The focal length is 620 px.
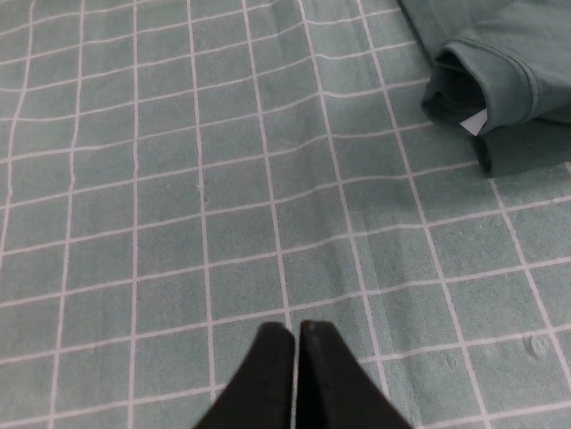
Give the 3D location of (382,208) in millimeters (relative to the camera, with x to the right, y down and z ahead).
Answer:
(61, -4, 393)

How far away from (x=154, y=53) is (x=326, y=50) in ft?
0.467

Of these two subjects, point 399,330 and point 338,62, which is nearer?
point 399,330

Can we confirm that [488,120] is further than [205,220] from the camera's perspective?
No

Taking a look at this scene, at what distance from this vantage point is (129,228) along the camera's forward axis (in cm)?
42.1

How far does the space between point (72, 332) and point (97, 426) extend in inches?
2.50

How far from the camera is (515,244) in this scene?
368 mm

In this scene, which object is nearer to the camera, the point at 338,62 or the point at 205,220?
the point at 205,220

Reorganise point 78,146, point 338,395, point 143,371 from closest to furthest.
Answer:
1. point 338,395
2. point 143,371
3. point 78,146

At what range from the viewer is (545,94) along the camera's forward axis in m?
0.345

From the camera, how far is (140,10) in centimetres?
54.3

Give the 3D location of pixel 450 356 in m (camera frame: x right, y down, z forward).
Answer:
(0.089, 0.077, 0.339)

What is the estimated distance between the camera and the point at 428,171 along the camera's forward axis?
406mm

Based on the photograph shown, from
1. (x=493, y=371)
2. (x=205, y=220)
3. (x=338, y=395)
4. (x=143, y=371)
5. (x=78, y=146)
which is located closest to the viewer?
(x=338, y=395)

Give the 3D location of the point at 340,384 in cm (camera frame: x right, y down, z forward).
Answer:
(0.8, 2.4, 9.0)

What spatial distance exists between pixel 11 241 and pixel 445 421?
30.5cm

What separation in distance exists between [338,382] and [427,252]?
0.294 metres

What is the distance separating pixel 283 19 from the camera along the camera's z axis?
19.80 inches

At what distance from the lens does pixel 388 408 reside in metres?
0.085

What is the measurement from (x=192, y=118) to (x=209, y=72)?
4.7cm

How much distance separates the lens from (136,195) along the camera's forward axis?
435 millimetres

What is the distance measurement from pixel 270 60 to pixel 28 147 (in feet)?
0.641

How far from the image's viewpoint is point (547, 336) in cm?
33.7
